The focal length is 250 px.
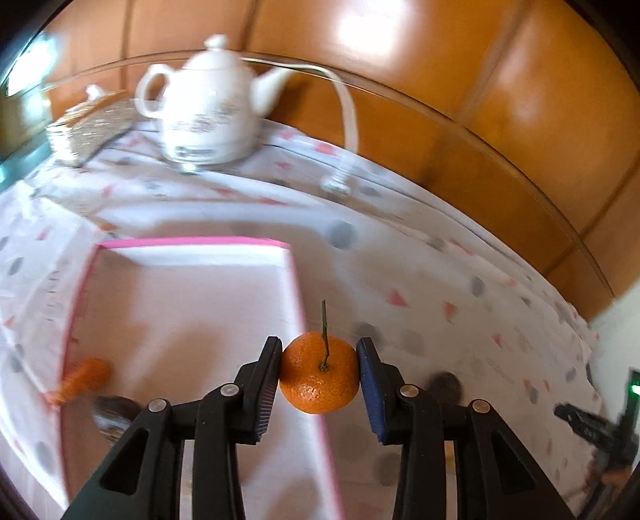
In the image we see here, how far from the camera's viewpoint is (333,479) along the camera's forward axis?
0.113 metres

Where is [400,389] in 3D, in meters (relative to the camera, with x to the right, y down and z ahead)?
(0.028, 0.038, 0.076)

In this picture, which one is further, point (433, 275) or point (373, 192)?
point (373, 192)

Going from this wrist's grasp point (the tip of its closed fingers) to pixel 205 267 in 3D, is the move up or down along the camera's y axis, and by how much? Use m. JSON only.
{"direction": "up", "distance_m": 0.045}

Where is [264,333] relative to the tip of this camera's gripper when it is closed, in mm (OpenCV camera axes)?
(-43, 8, 58)

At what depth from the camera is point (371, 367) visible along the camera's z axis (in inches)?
3.60

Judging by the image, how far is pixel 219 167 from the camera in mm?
300

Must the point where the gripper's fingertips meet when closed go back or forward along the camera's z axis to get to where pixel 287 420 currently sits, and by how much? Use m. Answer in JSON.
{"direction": "forward", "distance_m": 0.023}

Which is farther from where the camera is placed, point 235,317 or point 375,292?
point 375,292

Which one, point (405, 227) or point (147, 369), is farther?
point (405, 227)

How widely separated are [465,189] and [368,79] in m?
0.247

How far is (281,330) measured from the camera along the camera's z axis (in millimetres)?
194

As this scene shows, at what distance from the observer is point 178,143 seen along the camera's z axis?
25.3 cm

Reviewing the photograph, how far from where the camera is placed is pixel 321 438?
130 mm

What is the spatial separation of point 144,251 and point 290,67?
0.348 meters

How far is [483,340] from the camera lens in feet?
0.870

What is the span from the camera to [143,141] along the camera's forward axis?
0.305 m

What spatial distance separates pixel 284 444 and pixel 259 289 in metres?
0.129

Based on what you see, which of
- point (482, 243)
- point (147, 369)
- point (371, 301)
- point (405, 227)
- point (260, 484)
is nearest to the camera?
point (260, 484)

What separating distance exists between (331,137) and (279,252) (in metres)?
0.272

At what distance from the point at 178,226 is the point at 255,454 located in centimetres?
22.1

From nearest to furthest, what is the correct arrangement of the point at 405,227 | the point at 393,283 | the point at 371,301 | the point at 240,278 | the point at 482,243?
the point at 240,278 → the point at 371,301 → the point at 393,283 → the point at 405,227 → the point at 482,243

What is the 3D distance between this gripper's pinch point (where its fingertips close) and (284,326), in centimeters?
7.1

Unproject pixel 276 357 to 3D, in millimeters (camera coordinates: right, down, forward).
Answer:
(-18, 33, 100)

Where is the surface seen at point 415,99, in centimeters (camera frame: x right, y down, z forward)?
(14.8, -27.4, 27.9)

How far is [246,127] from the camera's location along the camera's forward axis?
0.280m

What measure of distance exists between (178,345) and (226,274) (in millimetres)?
77
